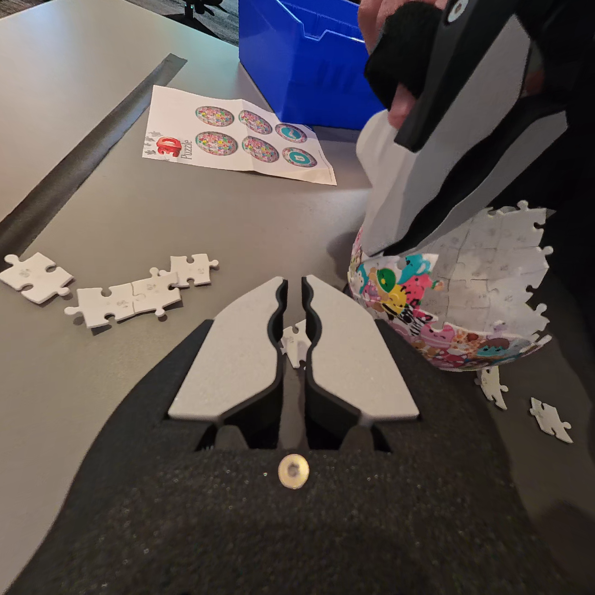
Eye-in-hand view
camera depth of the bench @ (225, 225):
225 mm
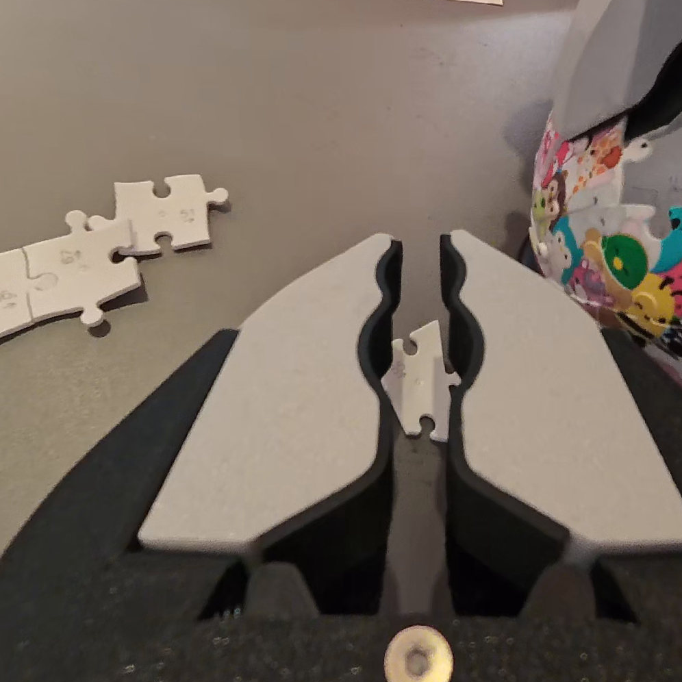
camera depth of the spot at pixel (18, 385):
164 mm
